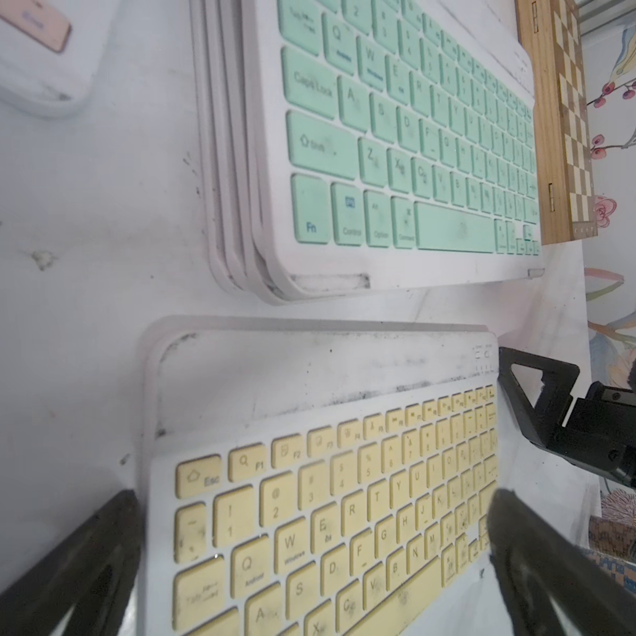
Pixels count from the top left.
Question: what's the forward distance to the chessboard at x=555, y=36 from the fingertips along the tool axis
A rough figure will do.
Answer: ~33 cm.

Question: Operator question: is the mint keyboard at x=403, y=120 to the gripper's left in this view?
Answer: No.

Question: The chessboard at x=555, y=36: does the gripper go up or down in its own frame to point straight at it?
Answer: Up.

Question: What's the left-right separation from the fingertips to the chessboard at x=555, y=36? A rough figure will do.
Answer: Right 22 cm.

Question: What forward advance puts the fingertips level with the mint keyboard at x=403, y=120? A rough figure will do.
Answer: ~9 cm.

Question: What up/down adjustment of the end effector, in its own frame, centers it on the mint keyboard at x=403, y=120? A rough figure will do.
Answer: Up 9 cm.

